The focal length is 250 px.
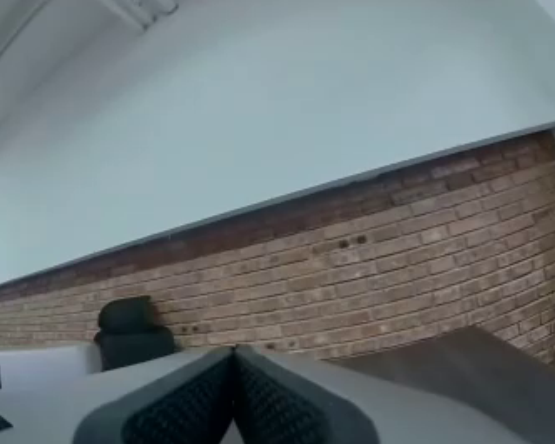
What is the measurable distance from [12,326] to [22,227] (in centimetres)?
102.1

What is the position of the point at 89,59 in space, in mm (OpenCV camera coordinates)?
(-1269, -1164, 1280)

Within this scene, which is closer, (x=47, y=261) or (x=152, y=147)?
(x=152, y=147)

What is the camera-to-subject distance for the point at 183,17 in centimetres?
112.5

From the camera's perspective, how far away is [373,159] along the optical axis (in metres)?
0.841

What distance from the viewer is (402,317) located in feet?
2.873

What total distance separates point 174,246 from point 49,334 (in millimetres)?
1305

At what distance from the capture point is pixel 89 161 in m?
1.136

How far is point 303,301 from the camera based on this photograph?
96.0cm

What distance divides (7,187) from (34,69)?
102.4cm

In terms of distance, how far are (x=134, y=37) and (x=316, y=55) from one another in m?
1.161

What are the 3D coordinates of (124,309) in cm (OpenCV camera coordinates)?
(-68.7, 40.7, 98.3)

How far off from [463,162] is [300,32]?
2.808ft

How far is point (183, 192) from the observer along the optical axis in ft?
3.213

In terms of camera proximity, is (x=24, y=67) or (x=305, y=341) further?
(x=24, y=67)

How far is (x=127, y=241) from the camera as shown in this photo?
1.016 m

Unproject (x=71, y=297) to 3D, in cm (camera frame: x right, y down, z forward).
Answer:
(-127.3, 48.7, 122.4)

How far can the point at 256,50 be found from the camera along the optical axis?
99.1 cm

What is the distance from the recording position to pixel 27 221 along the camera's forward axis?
123.4 centimetres

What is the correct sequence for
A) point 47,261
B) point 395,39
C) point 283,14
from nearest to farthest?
point 395,39 < point 283,14 < point 47,261

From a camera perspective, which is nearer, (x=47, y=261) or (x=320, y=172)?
(x=320, y=172)

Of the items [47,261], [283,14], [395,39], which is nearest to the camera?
[395,39]

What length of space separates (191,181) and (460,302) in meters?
1.141
